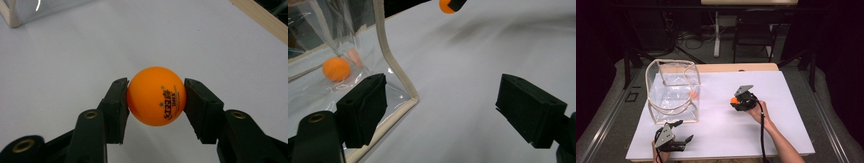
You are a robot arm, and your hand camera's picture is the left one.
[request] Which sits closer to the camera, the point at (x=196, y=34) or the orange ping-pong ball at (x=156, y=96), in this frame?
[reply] The orange ping-pong ball at (x=156, y=96)
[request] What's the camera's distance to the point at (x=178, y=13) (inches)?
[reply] 9.6 in
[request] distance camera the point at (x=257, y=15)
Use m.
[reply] 0.298 m
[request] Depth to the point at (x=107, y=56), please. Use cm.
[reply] 18.9 cm
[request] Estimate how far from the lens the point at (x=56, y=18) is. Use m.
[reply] 0.203 m
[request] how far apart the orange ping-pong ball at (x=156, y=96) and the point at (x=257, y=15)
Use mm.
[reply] 345 mm
